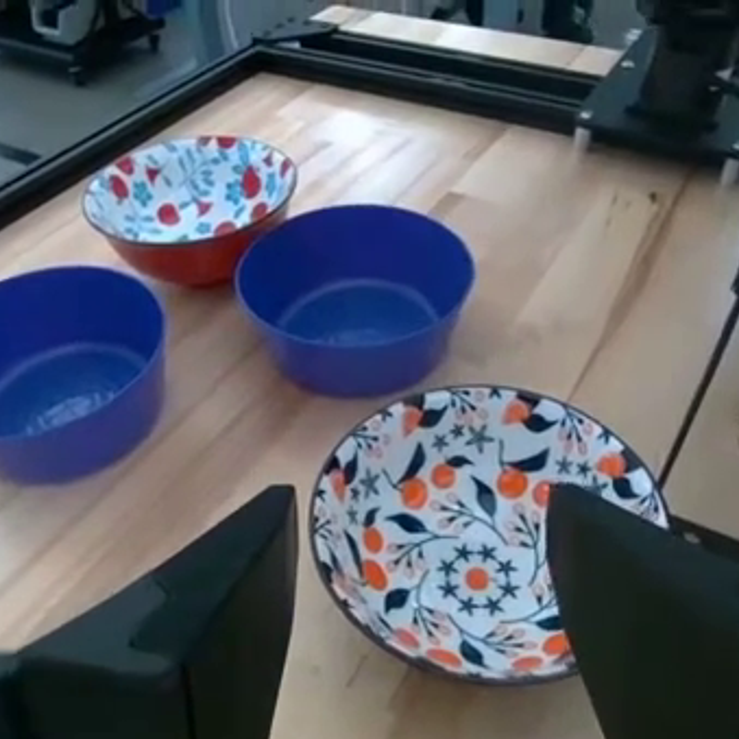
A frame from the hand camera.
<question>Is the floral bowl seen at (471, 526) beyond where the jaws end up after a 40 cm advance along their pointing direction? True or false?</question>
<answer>false</answer>
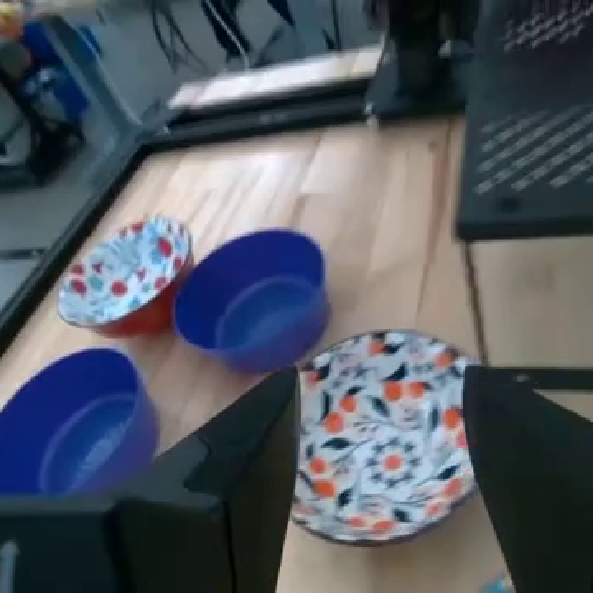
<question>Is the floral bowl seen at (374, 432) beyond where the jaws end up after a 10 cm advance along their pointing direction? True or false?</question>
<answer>true</answer>
